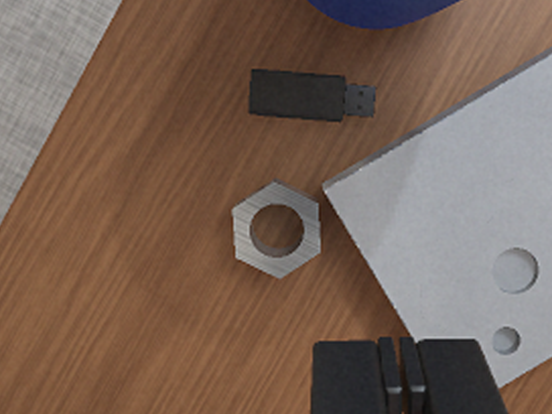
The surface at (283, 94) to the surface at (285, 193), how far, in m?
0.038 meters

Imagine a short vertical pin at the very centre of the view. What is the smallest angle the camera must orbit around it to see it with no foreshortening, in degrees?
81°

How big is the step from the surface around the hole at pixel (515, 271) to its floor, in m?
0.004 meters

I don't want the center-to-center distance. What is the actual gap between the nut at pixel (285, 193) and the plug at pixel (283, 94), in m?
0.024 meters

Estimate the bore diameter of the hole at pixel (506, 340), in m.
0.011 meters

